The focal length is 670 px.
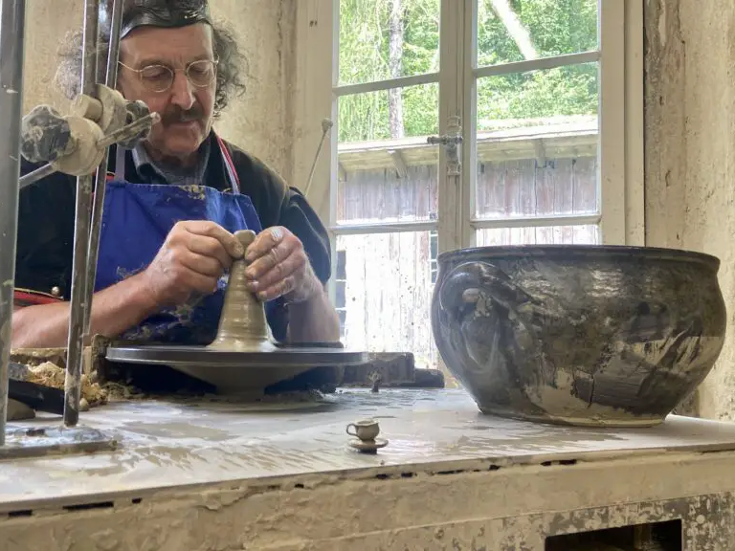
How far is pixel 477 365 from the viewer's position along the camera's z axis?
2.40 feet

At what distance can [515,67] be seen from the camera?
200cm

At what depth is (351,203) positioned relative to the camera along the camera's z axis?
2.25 metres

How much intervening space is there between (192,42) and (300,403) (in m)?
0.88

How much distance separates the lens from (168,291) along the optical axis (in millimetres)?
1110

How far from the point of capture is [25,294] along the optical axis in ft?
3.93

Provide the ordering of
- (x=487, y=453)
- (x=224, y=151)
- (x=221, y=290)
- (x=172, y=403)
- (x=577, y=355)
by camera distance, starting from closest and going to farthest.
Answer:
(x=487, y=453) → (x=577, y=355) → (x=172, y=403) → (x=221, y=290) → (x=224, y=151)

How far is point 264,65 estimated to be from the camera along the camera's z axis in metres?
2.30

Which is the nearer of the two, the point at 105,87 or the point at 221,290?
the point at 105,87

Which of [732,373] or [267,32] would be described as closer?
[732,373]

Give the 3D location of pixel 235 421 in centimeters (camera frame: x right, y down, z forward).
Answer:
(-14, 15, 69)

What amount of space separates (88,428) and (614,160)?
1.61 meters

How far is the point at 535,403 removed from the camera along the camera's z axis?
2.31ft

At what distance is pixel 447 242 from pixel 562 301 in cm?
138

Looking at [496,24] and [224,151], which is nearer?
[224,151]

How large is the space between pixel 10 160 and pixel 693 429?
0.68m

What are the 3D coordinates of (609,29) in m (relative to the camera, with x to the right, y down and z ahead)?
(0.67, -0.68, 1.86)

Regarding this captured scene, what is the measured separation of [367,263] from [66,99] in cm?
100

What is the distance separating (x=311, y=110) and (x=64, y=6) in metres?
0.81

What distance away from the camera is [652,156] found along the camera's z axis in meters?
1.79

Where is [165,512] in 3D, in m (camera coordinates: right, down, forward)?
(-0.12, 0.14, 0.39)

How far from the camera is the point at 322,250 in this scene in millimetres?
1561

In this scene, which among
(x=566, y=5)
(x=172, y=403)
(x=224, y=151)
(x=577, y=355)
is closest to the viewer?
(x=577, y=355)
